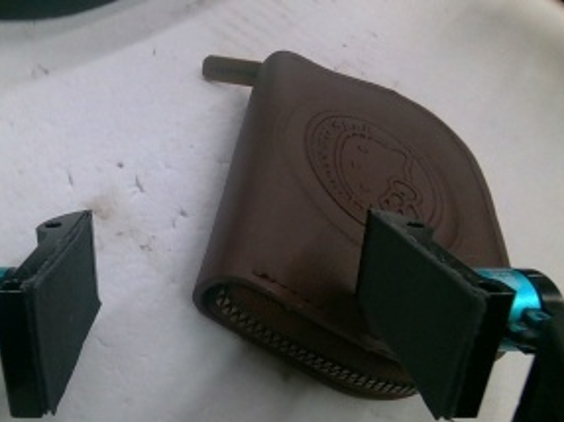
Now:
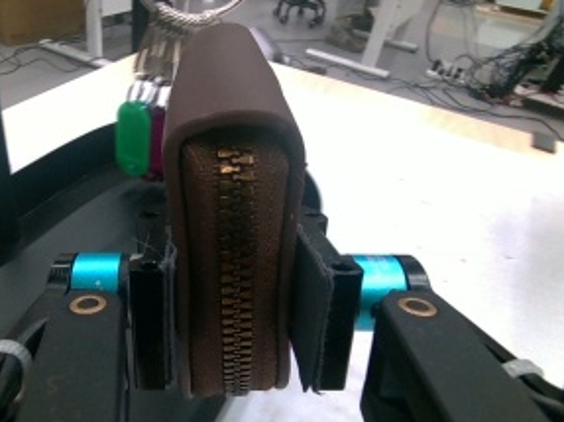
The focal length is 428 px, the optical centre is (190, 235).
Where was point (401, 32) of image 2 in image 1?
out of view
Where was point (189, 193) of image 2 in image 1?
moved
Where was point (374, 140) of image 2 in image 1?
out of view
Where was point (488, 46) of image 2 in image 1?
out of view
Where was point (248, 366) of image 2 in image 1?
moved
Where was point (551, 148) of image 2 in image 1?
out of view
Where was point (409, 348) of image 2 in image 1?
on the gripper
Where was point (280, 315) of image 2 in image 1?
on the gripper
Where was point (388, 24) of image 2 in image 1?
out of view
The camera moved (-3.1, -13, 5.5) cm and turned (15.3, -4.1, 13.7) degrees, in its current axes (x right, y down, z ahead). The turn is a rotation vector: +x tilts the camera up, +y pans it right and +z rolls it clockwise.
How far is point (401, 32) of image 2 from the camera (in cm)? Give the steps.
Match in image 1: out of view, so can't triangulate
Depth ≈ 271.1 cm
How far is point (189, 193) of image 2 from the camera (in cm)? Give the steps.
Match in image 1: it moved, so can't triangulate
Depth ≈ 8.1 cm
